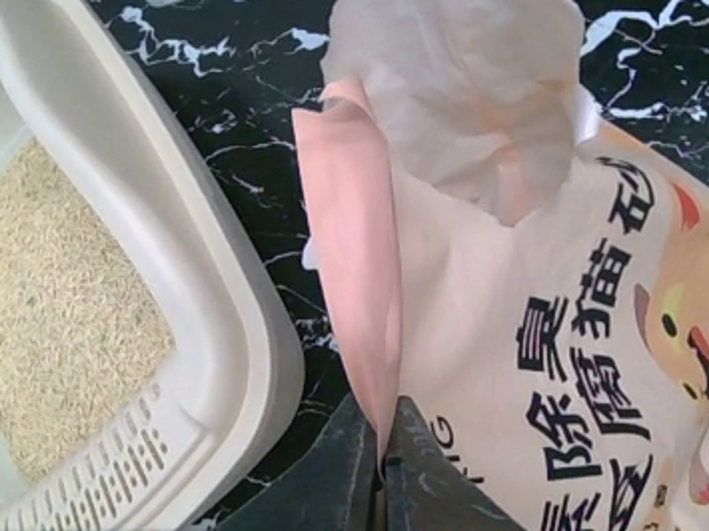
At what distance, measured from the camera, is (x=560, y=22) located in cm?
21.5

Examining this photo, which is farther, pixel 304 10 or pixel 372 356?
pixel 304 10

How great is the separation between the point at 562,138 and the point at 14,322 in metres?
0.465

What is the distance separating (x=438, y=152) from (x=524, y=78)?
3.8 centimetres

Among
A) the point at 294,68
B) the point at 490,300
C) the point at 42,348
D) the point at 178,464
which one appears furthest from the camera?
the point at 42,348

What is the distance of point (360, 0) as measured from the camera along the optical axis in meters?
0.200

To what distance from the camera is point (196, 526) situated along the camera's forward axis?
0.474 meters

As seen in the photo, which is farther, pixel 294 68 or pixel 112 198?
pixel 294 68

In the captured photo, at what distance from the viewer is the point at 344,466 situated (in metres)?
0.103

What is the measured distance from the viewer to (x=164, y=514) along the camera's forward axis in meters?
0.387

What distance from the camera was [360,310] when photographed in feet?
0.436

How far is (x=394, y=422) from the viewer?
0.125 meters

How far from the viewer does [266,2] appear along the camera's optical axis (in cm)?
52.7

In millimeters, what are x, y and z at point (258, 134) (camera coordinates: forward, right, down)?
(510, -61, -83)

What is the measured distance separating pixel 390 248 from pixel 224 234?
0.881 ft

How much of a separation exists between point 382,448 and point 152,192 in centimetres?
30.6

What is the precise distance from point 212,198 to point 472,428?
271 millimetres

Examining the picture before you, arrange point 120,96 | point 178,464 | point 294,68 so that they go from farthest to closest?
point 294,68
point 120,96
point 178,464

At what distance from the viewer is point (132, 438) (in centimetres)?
40.2

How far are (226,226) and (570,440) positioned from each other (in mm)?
252

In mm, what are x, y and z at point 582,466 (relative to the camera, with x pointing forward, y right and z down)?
(189, 57, 50)

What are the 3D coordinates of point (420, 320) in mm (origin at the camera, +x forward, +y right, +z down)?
(164, 14, 12)

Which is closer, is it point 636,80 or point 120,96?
point 636,80
